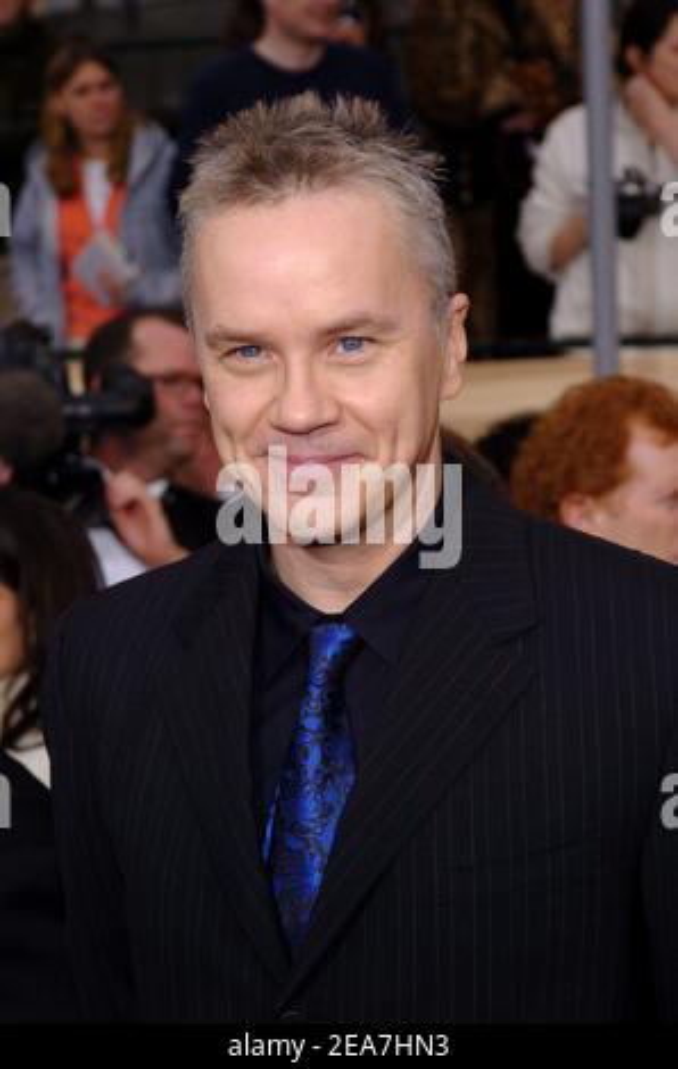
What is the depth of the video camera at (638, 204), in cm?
434.0
